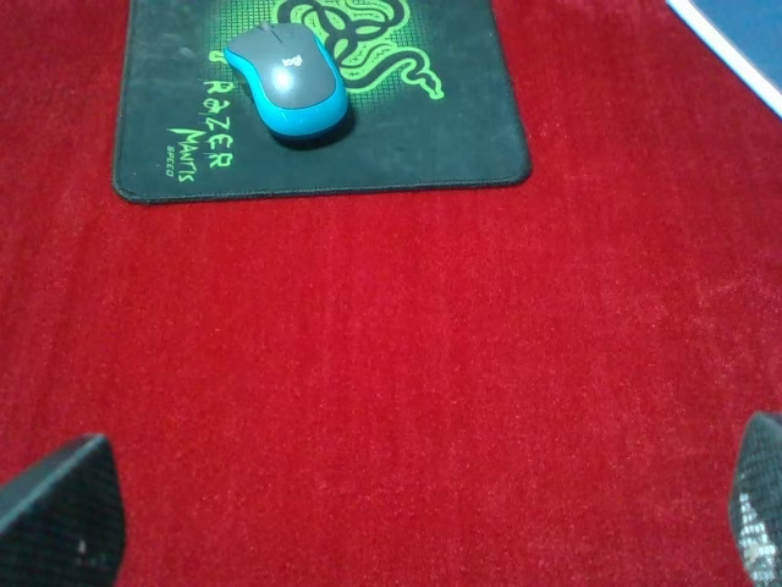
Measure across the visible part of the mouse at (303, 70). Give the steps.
Physical size ≈ 5.3 cm
Endpoints: (254, 100), (330, 55)
Apparent size = √((330 - 254)² + (100 - 55)²) = 88 px
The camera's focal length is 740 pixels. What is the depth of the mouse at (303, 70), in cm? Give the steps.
Depth = focal length × physical size / apparent size = 740 × 5.3 / 88 = 44.6 cm
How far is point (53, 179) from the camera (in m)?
0.427
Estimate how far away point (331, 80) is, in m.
0.438
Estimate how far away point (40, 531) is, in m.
0.090
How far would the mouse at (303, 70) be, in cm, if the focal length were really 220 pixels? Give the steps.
Depth = focal length × physical size / apparent size = 220 × 5.3 / 88 = 13.2 cm
